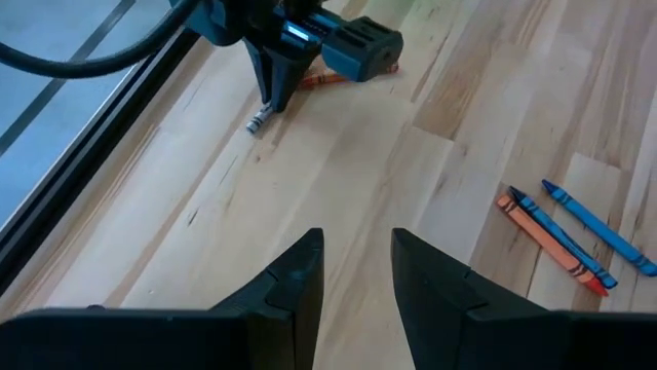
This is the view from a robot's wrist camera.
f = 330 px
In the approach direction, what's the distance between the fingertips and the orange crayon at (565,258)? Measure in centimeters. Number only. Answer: 10.7
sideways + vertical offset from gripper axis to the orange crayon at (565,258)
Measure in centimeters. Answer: right by 15.6 / down by 7.1
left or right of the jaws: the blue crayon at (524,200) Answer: right
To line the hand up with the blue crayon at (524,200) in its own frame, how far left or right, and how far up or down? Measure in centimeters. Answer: right by 13.5 / down by 3.9
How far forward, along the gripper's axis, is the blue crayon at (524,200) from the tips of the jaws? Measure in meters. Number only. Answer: 0.135
